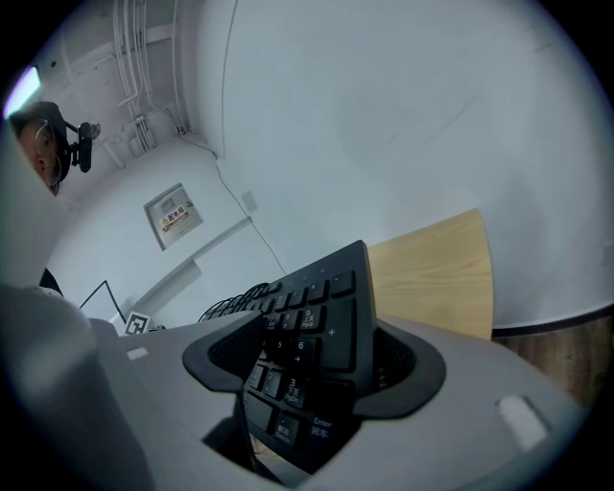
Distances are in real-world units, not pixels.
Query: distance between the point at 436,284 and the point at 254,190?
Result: 1306 millimeters
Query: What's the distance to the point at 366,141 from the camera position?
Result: 431 millimeters
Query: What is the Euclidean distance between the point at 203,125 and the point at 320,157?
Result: 1765 millimeters
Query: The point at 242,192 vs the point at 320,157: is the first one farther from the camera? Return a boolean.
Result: True
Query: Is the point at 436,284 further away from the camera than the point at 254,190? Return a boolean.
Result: False
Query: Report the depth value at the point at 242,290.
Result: 1194 millimeters
